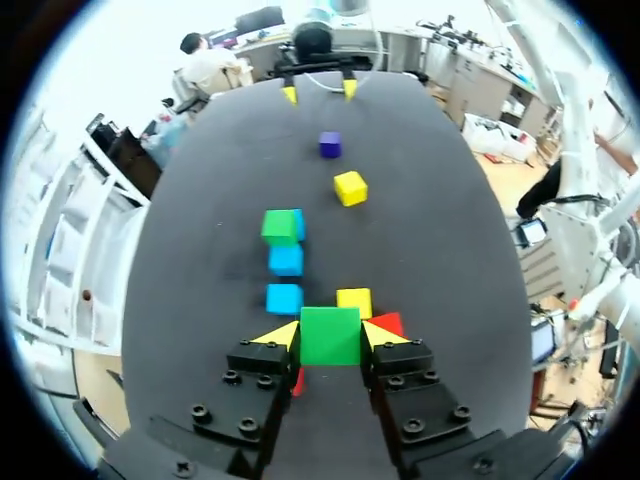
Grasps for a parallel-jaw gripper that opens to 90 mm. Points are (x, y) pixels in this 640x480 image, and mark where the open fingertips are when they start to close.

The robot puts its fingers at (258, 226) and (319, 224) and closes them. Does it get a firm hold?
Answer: Yes

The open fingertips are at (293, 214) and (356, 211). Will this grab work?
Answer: No

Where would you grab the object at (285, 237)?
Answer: [[262, 246], [307, 244]]

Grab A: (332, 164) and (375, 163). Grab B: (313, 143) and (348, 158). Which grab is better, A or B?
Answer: B

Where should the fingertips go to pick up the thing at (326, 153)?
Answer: [[315, 149], [346, 148]]

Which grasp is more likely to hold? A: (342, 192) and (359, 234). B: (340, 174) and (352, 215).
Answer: B

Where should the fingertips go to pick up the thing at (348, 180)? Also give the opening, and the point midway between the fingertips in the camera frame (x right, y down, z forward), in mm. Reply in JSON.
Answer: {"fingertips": [[332, 199], [367, 186]], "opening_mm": 53, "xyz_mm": [28, -72, 283]}

